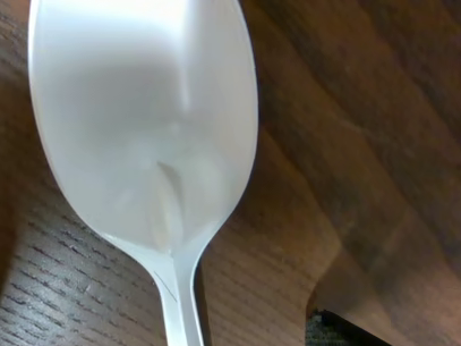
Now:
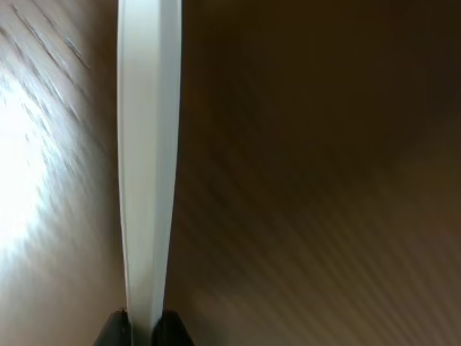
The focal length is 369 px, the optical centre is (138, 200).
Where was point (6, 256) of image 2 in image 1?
out of view
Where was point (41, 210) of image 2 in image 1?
out of view
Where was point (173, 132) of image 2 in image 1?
out of view
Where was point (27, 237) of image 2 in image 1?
out of view
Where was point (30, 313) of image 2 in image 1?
out of view
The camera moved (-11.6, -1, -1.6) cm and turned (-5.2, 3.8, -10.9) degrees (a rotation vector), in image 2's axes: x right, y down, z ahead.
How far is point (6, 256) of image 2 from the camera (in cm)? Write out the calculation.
Match in image 1: out of view, so can't triangulate
Depth by eye: about 10.4 cm
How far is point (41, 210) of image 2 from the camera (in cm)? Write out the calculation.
Match in image 1: out of view, so can't triangulate
Depth by eye: about 9.6 cm
